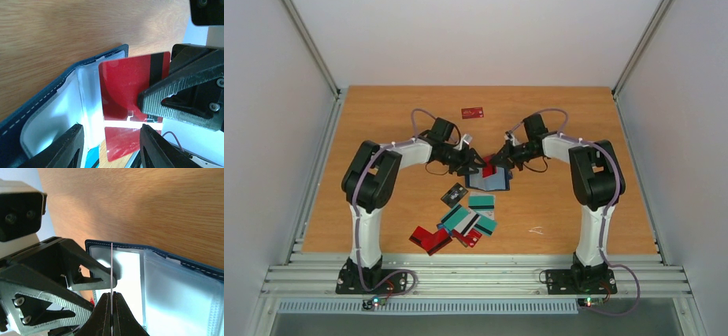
### Is the gripper to the left of the open card holder at 52,115 in the image? Write 1 for yes and 0 for no.
0

### Where is the red card at 125,87 left-right relative to the gripper fingers, and how far? Answer in a sentence.
The lateral offset of the red card at 125,87 from the gripper fingertips is 1 centimeter to the right.

### Please tell me if, in the camera image, the end effector must shift up or down to be aimed at the red card at 125,87. Answer in a sentence.
Going by the hand-eye camera, the hand must shift toward the red card at 125,87 up.

